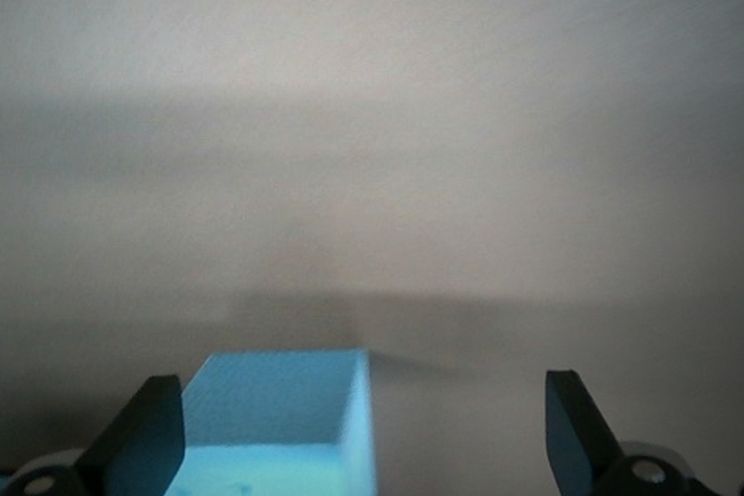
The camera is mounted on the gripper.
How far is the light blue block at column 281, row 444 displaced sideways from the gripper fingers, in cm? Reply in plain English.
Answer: For the fingers to line up with the light blue block at column 281, row 444, the hand should shift 2.4cm to the left.
